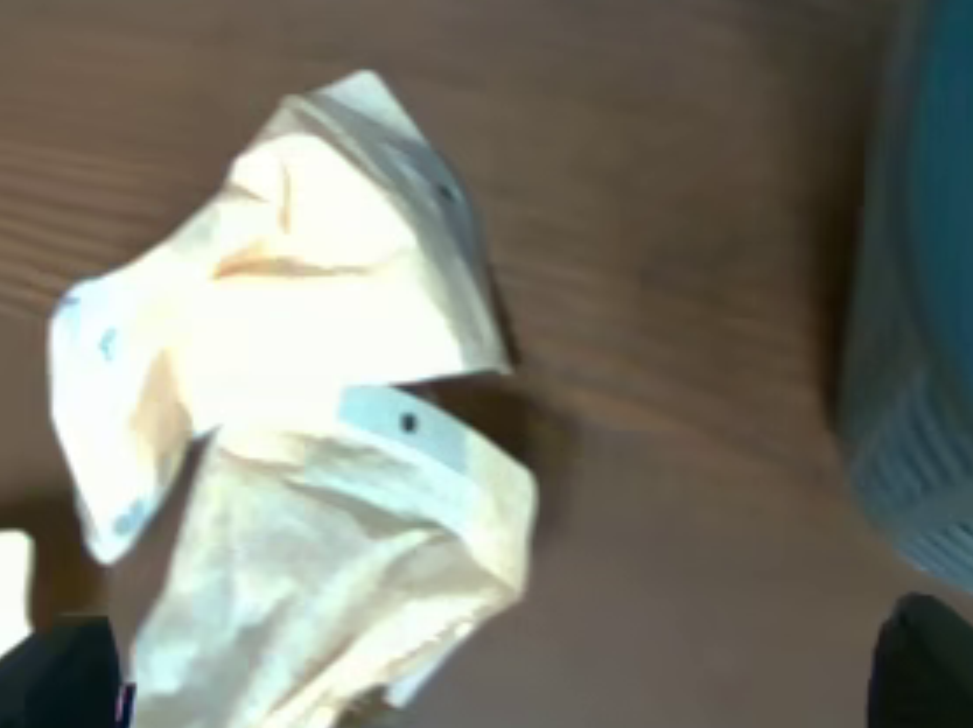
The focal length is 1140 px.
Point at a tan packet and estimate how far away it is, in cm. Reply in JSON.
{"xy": [313, 292], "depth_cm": 41.8}
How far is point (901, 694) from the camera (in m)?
0.088
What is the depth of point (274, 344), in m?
0.425
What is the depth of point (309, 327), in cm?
41.9
